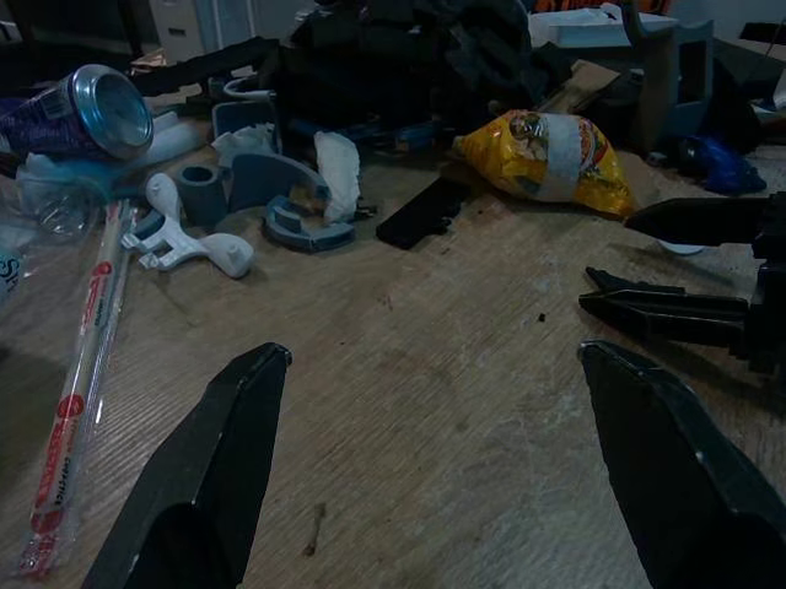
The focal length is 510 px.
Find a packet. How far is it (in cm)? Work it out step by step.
Location: (545, 158)
Edges: (454, 140), (623, 171)
Apparent size = √((623 − 454)² + (171 − 140)²) = 172 px
True size ≈ 11.9 cm
Depth = focal length × true size ÷ apparent size = 510 × 11.9 ÷ 172 = 35.3 cm
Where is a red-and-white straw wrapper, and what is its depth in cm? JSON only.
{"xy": [86, 319], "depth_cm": 24.2}
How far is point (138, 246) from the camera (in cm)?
28.6
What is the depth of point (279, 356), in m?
0.096
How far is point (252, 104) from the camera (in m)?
0.366
